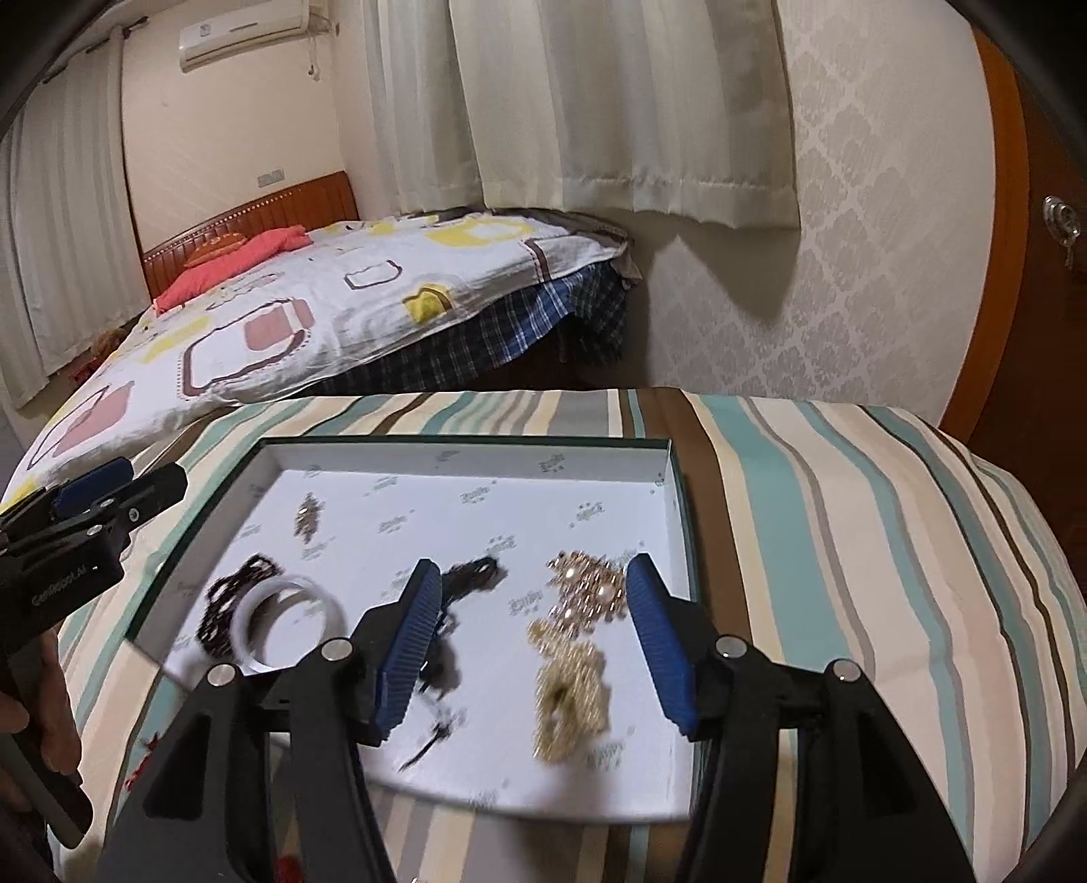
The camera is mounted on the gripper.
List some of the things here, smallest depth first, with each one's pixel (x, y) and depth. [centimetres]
1. dark beaded bracelet: [212, 633]; 18.8 cm
2. white bangle bracelet: [335, 626]; 20.1 cm
3. small gold brooch: [591, 589]; 20.5 cm
4. white shallow box: [354, 517]; 27.1 cm
5. small gold brooch: [306, 520]; 27.2 cm
6. bed: [465, 299]; 67.8 cm
7. red pillow: [193, 282]; 136.8 cm
8. red pillow: [227, 243]; 148.3 cm

